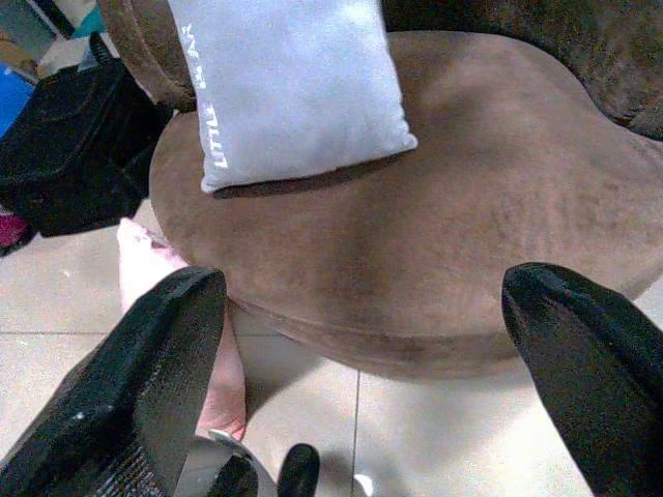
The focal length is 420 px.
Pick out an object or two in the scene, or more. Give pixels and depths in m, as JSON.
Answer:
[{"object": "black bag", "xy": [71, 145], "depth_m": 1.110}]

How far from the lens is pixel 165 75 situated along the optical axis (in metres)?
0.70

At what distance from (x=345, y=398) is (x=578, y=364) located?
773mm

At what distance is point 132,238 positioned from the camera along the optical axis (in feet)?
2.28

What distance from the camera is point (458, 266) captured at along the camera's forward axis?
17.91 inches

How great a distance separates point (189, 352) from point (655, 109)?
57.2 cm

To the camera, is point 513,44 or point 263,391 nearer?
point 513,44

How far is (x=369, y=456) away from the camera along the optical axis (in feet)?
2.43

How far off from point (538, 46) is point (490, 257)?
381 mm

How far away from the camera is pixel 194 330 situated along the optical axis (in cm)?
8.3

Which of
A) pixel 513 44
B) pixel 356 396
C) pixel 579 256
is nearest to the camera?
pixel 579 256

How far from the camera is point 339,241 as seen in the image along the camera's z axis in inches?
19.75

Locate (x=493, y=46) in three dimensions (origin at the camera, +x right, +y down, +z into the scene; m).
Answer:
(0.254, -0.302, 0.639)

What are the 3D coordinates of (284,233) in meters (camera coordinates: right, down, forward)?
(-0.054, -0.013, 0.531)

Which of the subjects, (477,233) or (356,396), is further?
(356,396)

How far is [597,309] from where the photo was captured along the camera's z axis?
7.3cm

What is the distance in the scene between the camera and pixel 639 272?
44.4 cm

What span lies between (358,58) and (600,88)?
306 millimetres
